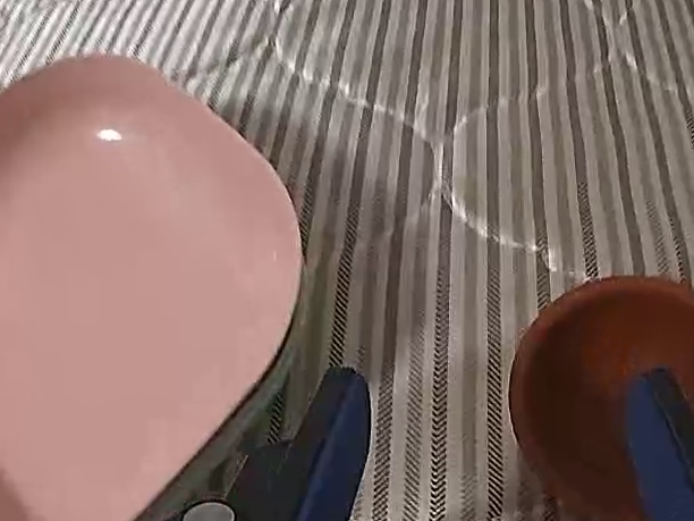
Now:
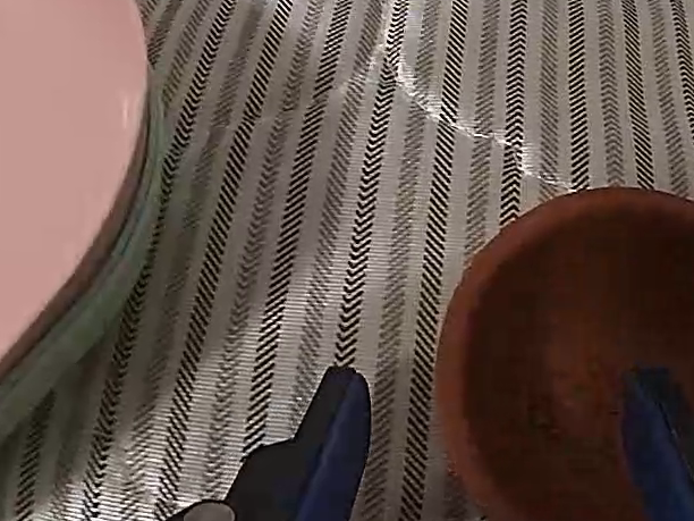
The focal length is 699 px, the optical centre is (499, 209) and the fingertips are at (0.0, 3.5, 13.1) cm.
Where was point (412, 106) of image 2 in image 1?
[466, 228]
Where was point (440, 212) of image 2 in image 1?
[495, 303]
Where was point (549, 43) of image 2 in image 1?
[560, 167]
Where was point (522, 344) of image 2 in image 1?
[562, 386]
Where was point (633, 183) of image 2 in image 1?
[629, 270]
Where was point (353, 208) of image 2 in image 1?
[433, 305]
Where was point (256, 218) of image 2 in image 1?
[364, 318]
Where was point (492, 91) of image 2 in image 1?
[522, 210]
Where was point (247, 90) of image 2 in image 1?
[344, 224]
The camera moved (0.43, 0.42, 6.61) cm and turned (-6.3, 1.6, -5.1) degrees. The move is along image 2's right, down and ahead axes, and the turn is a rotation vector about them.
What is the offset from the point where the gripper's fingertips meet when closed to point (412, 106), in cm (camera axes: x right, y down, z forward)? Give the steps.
Match in image 1: (466, 228)
Lens distortion: small
Without the rotation = (466, 228) rotated by (6.3, -1.6, 5.1) degrees = (448, 147)
Shift in y = 147 - 106 = 41 px
Pixels from centre = 147 - 209 = -62 px
Depth = (focal length · move down - pixels from centre · move ahead) / shift = (699 · 0.42 - (-62) · 6.61) / 41 = (293.58 - (-409.82)) / 41 = 703.4 / 41 = 17.2 cm
Right of the camera = (x - centre x) · depth / focal length = (412 - 499) · 17.2 / 699 = -2.1 cm
Down from the camera = (y - centre y) · depth / focal length = (106 - 209) · 17.2 / 699 = -2.5 cm
From the fingertips = (right, down, depth) - fingertips = (-2.1, -2.5, 17.2) - (0.0, 3.5, 13.1) = (-2.1, -6.0, 4.1) cm
Would closing now pinch that exact spot? no
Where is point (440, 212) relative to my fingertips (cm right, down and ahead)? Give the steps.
Match in image 1: (495, 303)
Lens distortion: small
Without the rotation = (495, 303) rotated by (6.3, -1.6, 5.1) degrees = (471, 224)
Shift in x = 471 - 440 = 31 px
Pixels from centre = 471 - 499 = -28 px
Depth = (focal length · move right - pixels from centre · move ahead) / shift = (699 · 0.43 - (-28) · 6.61) / 31 = (300.57 - (-185.08)) / 31 = 485.65 / 31 = 15.7 cm
Right of the camera = (x - centre x) · depth / focal length = (440 - 499) · 15.7 / 699 = -1.3 cm
Down from the camera = (y - centre y) · depth / focal length = (212 - 209) · 15.7 / 699 = 0.1 cm
From the fingertips = (right, down, depth) - fingertips = (-1.3, 0.1, 15.7) - (0.0, 3.5, 13.1) = (-1.3, -3.4, 2.6) cm
Would closing now pinch that exact spot? no
